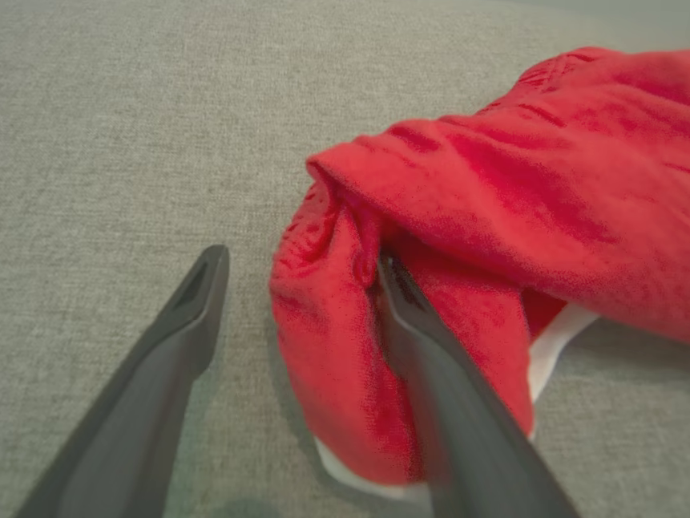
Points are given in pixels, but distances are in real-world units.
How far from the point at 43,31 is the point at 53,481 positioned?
201 millimetres

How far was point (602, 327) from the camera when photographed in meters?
0.127

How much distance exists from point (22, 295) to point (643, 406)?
0.568 feet

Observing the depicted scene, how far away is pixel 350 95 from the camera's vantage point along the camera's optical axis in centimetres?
16.7

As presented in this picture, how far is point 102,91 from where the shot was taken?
0.463ft

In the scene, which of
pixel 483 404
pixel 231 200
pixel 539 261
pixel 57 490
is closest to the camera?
pixel 57 490

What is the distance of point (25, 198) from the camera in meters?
0.110

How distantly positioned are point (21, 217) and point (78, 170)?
0.024 m

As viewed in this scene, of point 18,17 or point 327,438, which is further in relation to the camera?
point 18,17

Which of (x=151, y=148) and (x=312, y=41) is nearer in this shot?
(x=151, y=148)

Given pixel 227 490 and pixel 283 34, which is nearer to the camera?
pixel 227 490

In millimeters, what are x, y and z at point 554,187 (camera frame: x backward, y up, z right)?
(-97, 17, 48)

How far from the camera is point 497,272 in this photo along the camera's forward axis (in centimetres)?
9.5

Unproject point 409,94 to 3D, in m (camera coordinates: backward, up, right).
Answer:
(-0.175, 0.073, 0.028)

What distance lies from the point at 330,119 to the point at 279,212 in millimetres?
52

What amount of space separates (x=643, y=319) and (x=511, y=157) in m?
0.048

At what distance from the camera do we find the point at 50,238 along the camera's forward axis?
105 millimetres

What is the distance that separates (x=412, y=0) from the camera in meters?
0.233

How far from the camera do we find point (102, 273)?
104 millimetres

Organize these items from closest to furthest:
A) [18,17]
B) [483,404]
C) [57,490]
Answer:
[57,490], [483,404], [18,17]

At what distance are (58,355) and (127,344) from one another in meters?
0.017

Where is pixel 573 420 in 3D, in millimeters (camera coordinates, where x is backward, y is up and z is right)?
(-112, -42, 59)

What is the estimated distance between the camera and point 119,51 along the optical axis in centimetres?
15.7
